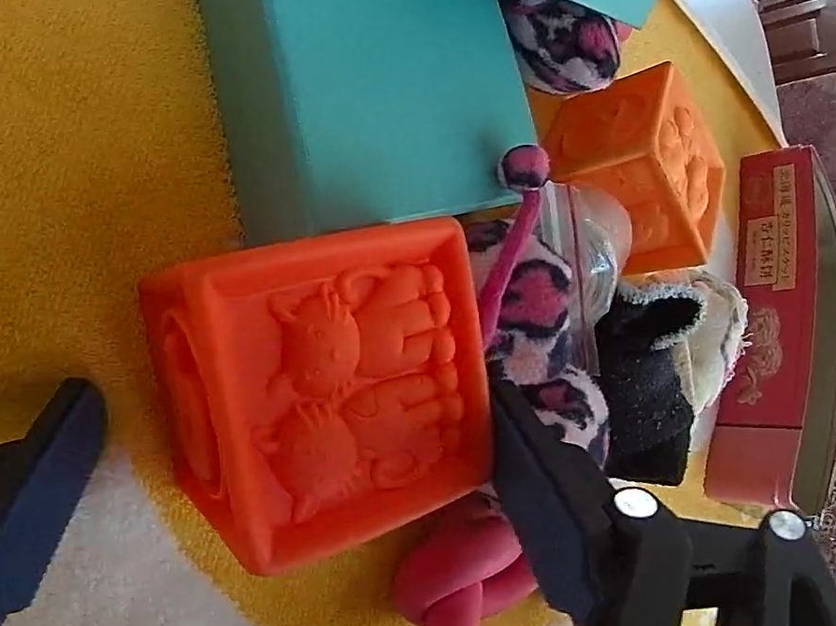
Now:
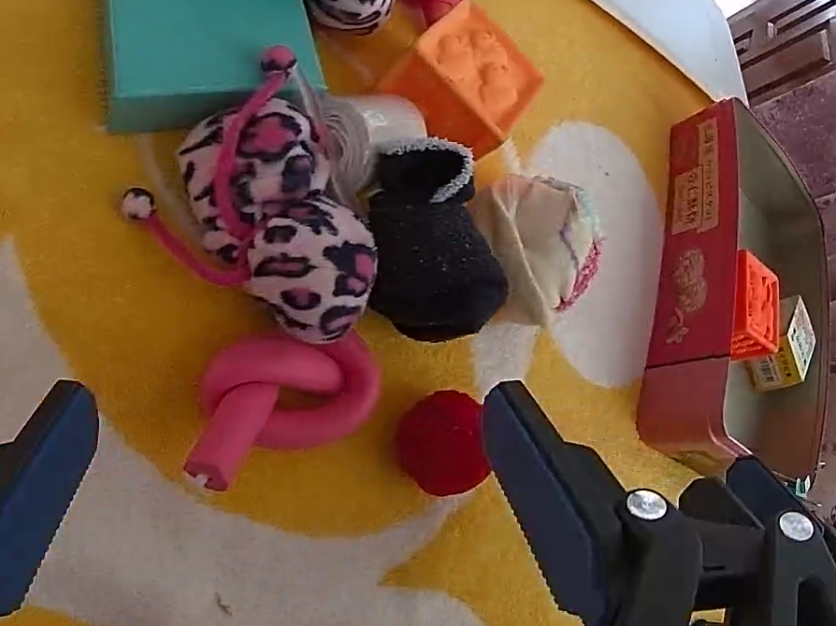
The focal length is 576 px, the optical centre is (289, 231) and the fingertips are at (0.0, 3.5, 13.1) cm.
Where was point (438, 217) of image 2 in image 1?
[659, 368]
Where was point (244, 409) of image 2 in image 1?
out of view
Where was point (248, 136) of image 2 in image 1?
[509, 298]
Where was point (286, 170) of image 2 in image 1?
[555, 349]
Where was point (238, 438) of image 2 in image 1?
out of view
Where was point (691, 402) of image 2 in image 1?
[761, 465]
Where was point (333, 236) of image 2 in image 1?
[593, 426]
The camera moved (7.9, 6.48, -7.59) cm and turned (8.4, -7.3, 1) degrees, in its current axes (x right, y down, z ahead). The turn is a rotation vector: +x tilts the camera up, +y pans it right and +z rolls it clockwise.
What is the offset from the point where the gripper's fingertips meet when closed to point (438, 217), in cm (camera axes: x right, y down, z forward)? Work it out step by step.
Match in image 1: (659, 368)
Lens distortion: too large to triangulate
Depth ~ 20.0 cm
Right of the camera = (x - centre x) * depth / focal length = (438 - 289) * 20.0 / 576 = 5.2 cm
Down from the camera = (y - centre y) * depth / focal length = (217 - 231) * 20.0 / 576 = -0.5 cm
From the fingertips = (right, down, depth) - fingertips = (5.2, -0.5, 20.0) - (0.0, 3.5, 13.1) = (5.2, -4.0, 6.9) cm
Between the fingers? no
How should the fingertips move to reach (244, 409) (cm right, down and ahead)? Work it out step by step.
Match in image 1: out of view, so can't triangulate
Depth ~ 17.7 cm
Right of the camera ~ -1.4 cm
Down from the camera ~ 5.7 cm
From the fingertips = (right, down, depth) - fingertips = (-1.4, 5.7, 17.7) - (0.0, 3.5, 13.1) = (-1.4, 2.2, 4.6) cm
Between the fingers? no
